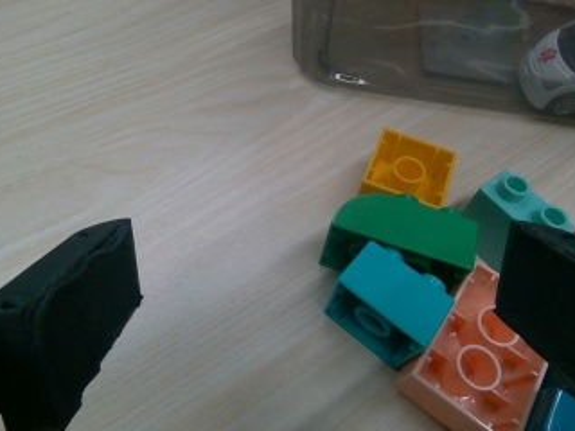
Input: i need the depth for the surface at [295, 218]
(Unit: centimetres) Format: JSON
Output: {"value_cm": 16.8}
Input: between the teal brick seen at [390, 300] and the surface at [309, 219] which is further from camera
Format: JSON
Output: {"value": "surface at [309, 219]"}
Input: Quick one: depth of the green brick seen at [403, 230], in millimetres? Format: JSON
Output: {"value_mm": 131}
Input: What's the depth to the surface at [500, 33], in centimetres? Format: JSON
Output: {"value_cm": 24.1}
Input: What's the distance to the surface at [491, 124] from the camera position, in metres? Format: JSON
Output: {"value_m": 0.204}
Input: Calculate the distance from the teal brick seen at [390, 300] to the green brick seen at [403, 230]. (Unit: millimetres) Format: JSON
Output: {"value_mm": 26}
